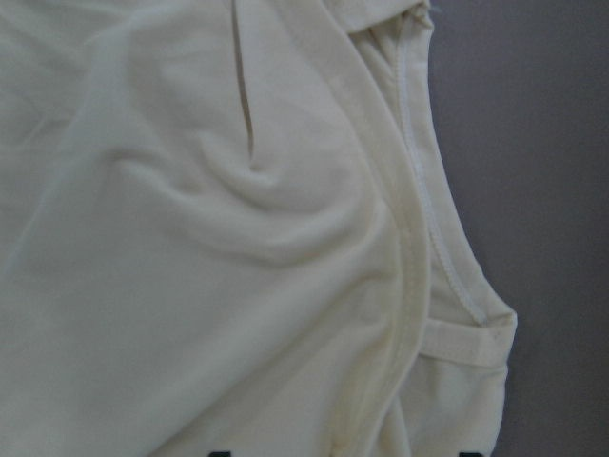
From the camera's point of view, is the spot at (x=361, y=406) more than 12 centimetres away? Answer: Yep
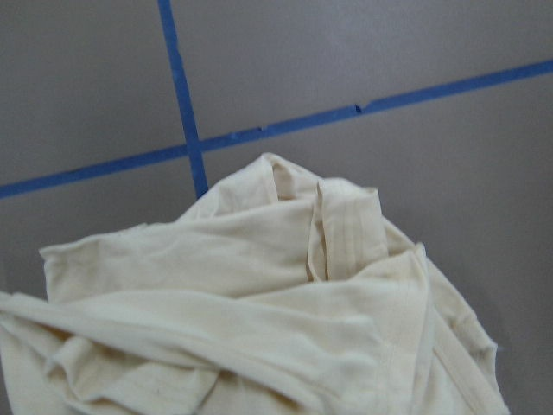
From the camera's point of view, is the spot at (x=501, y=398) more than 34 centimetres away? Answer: Nope
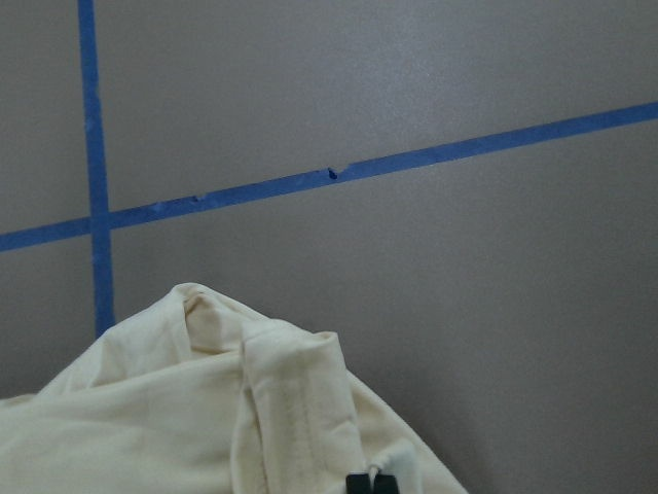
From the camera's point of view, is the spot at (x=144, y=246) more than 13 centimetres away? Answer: Yep
